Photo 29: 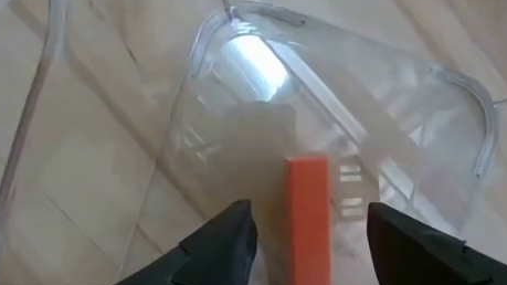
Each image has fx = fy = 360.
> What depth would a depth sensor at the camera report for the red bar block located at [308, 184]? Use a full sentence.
The range from the camera to the red bar block located at [308, 184] is 138 mm.
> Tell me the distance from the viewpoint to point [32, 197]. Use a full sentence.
Looking through the camera, point [32, 197] is about 168 mm away.
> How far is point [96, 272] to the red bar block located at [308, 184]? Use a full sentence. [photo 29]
Point [96, 272] and the red bar block located at [308, 184] are 108 mm apart.
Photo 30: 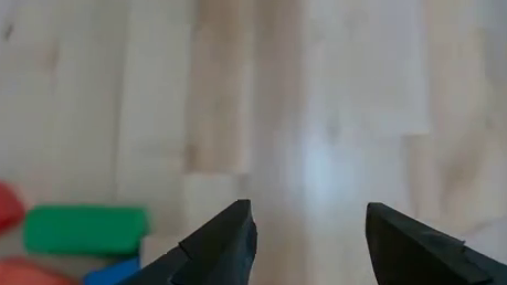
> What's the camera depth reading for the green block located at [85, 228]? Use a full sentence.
Judging by eye, the green block located at [85, 228] is 206 mm from the camera.
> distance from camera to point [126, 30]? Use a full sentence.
In this image, the depth of point [126, 30] is roughly 260 mm.
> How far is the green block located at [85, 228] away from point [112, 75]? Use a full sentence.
Going straight from the green block located at [85, 228] to point [112, 75] covers 105 mm.
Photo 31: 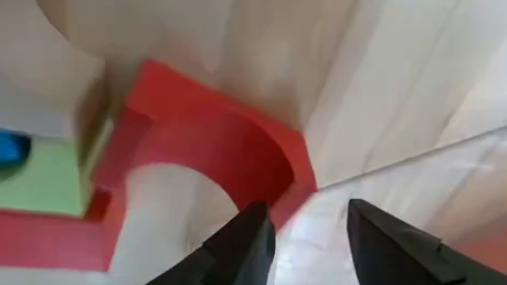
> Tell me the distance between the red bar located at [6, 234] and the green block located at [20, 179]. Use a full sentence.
The red bar located at [6, 234] and the green block located at [20, 179] sit about 24 mm from each other.
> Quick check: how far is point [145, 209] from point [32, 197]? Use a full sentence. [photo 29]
The segment joining point [145, 209] and point [32, 197] has a length of 51 mm.
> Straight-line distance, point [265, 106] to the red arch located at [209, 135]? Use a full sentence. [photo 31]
A string stretched from point [265, 106] to the red arch located at [209, 135] would measure 22 mm.
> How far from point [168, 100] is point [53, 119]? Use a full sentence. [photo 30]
distance from point [53, 119] to point [168, 100] is roughly 75 mm
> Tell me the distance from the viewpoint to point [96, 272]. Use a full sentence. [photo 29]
Along the camera's viewing axis, point [96, 272] is 168 mm out.
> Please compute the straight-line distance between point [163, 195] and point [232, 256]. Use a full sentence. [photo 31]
In the real scene, point [163, 195] and point [232, 256] are separated by 88 mm, point to point.
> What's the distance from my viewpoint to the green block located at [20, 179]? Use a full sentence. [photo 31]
The camera's distance to the green block located at [20, 179] comes out to 109 mm.
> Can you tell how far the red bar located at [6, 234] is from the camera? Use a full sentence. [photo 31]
Relative to the camera, the red bar located at [6, 234] sits at a depth of 119 mm.
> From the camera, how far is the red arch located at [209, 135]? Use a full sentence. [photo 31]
In camera coordinates, the red arch located at [209, 135] has a depth of 124 mm.
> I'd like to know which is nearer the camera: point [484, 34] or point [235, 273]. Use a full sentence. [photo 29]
Checking point [484, 34] against point [235, 273], the one with less depth is point [235, 273].
